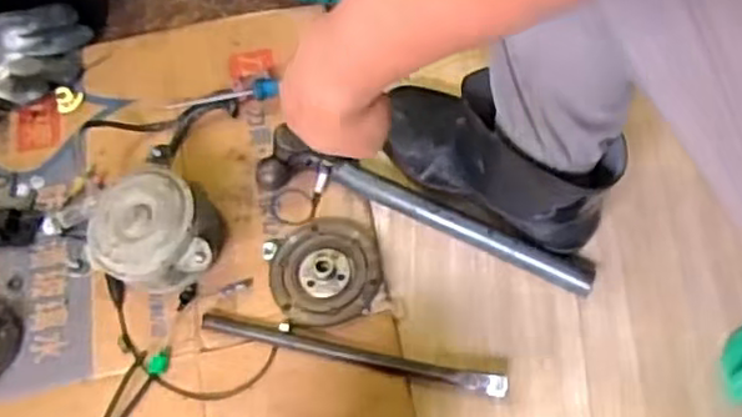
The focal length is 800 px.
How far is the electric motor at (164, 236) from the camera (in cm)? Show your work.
Opposite edges: (84, 230), (226, 230)
Actual span ~ 12.7 cm
Span in the image = 226 - 84 = 142 px
Depth = focal length * actual span / span in the image = 800 * 12.7 / 142 = 71.5 cm
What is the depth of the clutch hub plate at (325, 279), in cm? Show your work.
Opposite edges: (267, 274), (384, 274)
Actual span ~ 10.6 cm
Span in the image = 384 - 267 = 117 px
Depth = focal length * actual span / span in the image = 800 * 10.6 / 117 = 72.5 cm
